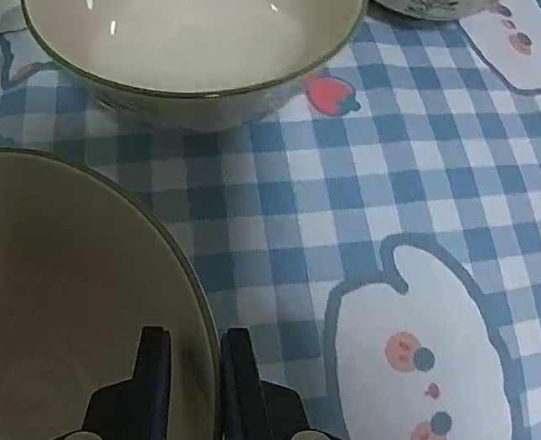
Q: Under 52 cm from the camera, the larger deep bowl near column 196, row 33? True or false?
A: True
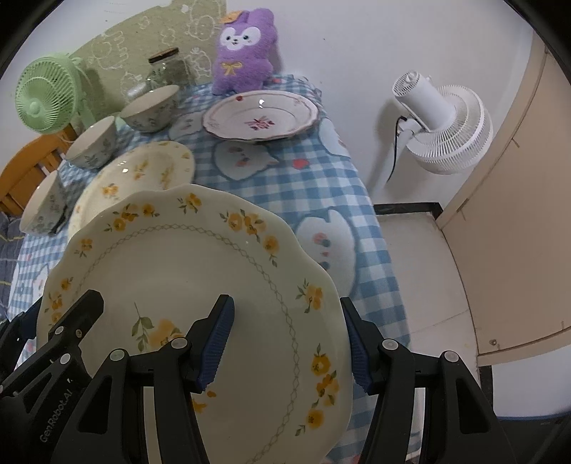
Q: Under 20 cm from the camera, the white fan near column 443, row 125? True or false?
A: False
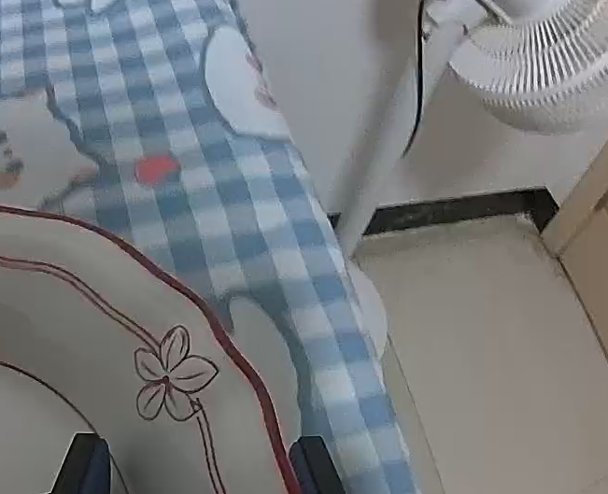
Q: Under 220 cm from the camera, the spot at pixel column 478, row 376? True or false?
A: True
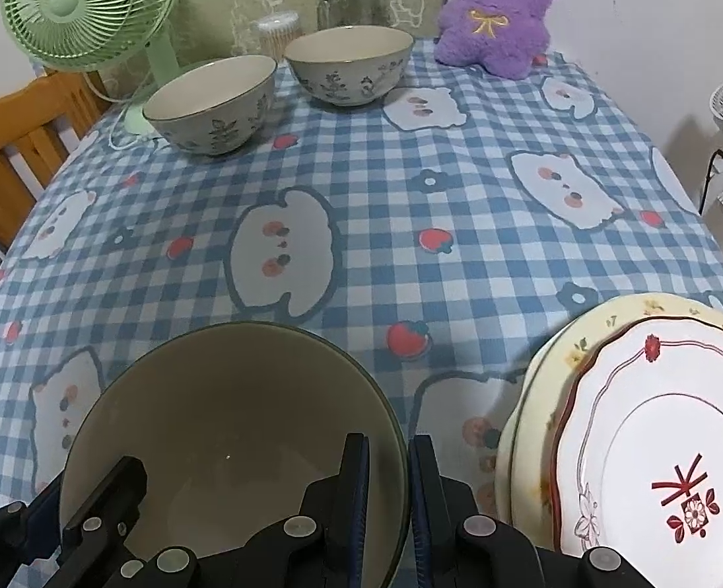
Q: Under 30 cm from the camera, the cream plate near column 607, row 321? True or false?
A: True
